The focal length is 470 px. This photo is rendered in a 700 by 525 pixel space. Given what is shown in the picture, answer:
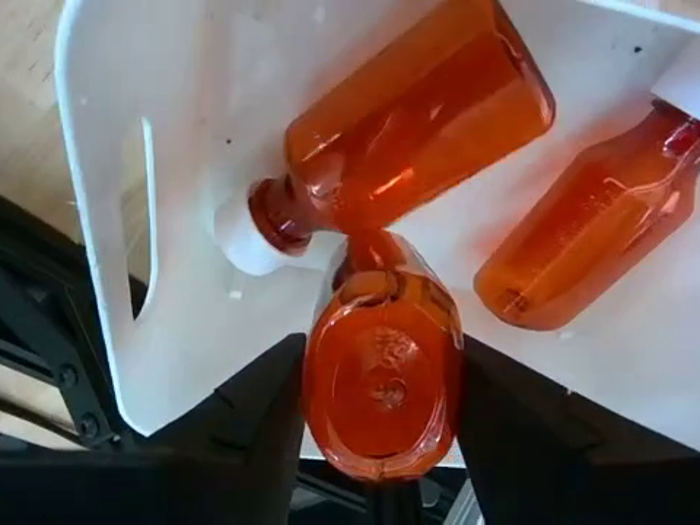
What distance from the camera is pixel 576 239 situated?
0.149m

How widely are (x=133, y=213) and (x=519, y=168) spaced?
0.491 ft

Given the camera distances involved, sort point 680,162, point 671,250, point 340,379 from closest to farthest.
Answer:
point 340,379 < point 680,162 < point 671,250

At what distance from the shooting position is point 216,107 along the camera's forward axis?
153 millimetres

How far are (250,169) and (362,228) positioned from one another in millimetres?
65

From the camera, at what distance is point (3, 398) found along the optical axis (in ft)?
0.925

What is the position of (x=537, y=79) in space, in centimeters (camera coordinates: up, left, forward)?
(4.1, -4.2, 10.7)

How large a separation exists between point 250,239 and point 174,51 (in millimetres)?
59

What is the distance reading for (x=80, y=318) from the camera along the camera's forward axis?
18.0 cm

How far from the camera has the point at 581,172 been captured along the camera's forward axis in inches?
5.85

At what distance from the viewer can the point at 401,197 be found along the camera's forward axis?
0.395 feet

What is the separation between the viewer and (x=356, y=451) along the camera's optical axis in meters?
0.088

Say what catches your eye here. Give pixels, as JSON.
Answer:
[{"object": "small tray", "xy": [162, 328]}]

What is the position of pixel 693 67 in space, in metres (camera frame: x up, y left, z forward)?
(0.055, -0.097, 0.136)

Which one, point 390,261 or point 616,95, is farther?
point 616,95

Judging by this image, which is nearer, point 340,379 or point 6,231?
point 340,379

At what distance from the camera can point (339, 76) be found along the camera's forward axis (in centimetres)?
14.7

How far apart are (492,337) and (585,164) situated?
0.089 m
